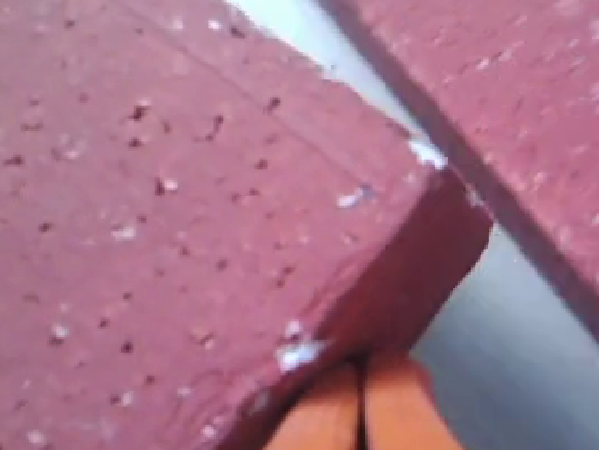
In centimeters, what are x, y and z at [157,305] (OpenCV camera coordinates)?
(-1.8, 1.0, 10.6)

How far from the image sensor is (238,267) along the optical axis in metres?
0.103

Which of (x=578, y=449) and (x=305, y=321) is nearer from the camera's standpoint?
(x=305, y=321)

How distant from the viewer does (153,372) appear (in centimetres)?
10.5

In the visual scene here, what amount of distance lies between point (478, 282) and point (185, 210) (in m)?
0.114

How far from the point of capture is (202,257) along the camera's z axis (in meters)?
0.105

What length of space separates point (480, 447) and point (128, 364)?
4.51 inches

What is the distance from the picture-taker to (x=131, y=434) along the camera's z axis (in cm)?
10.4

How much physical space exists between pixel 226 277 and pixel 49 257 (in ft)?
0.083

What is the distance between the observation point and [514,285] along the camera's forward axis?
0.653 ft

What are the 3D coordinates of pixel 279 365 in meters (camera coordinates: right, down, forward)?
(-0.002, 0.017, 0.100)

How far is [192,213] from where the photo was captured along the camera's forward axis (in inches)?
4.18

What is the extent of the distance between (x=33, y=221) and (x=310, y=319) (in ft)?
0.135

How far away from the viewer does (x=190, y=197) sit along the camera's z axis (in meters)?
0.107

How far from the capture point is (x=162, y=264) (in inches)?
4.18

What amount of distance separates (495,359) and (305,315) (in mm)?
110

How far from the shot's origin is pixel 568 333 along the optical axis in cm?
19.3

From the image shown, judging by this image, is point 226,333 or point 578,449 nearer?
point 226,333

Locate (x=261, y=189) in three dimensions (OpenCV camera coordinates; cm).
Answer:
(-0.5, -0.5, 10.4)
